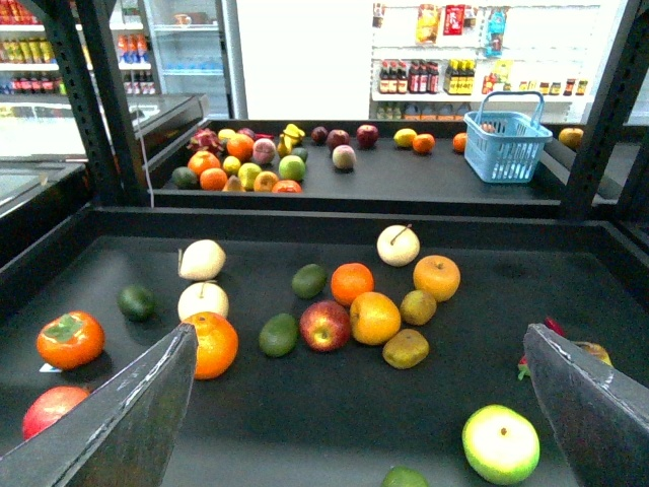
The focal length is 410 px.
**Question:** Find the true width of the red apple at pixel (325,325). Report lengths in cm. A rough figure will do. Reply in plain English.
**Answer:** The width across the red apple at pixel (325,325) works out to 8 cm.

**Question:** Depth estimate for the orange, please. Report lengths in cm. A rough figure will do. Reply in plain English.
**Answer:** The camera sees the orange at a depth of 73 cm.

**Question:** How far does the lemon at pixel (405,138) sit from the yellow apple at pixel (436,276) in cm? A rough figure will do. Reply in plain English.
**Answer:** As the crow flies, the yellow apple at pixel (436,276) to the lemon is 95 cm.

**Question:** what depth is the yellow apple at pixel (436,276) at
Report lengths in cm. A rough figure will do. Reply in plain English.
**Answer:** The photo places the yellow apple at pixel (436,276) at a depth of 75 cm.

